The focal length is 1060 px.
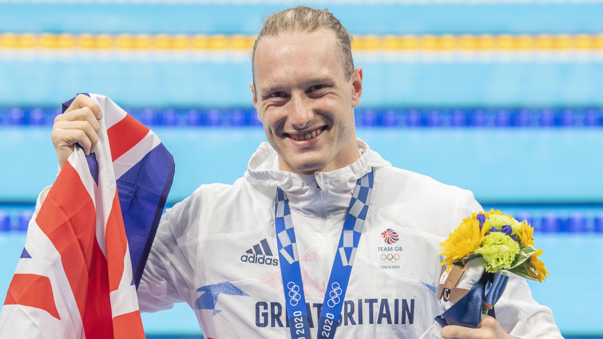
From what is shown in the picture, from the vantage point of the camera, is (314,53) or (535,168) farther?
(535,168)

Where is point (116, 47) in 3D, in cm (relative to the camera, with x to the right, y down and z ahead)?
(-140, -92, 802)

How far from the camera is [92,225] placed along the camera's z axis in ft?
9.80

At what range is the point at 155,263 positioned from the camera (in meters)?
3.43

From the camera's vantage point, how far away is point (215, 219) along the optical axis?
11.2ft

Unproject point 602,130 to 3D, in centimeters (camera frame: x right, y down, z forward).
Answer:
(212, -27, 746)

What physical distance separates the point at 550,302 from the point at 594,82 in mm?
1706

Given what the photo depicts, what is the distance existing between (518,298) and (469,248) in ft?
2.11

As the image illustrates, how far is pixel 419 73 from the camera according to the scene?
754 cm

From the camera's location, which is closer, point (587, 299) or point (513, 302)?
point (513, 302)

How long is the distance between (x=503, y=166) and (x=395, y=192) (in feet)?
12.7

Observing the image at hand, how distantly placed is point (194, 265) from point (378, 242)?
1.93ft

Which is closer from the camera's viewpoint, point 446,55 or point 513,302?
point 513,302

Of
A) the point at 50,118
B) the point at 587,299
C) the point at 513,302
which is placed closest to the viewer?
the point at 513,302

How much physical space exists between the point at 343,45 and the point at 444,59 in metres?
4.55

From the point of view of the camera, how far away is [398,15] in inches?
316

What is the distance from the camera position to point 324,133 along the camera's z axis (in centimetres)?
312

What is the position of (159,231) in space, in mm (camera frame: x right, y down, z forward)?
(-463, 202, 3461)

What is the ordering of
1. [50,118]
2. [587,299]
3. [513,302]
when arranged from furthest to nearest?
1. [50,118]
2. [587,299]
3. [513,302]

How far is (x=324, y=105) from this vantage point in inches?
121

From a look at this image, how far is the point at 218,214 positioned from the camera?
344cm

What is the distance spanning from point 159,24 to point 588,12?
10.5ft

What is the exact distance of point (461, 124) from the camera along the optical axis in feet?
25.1
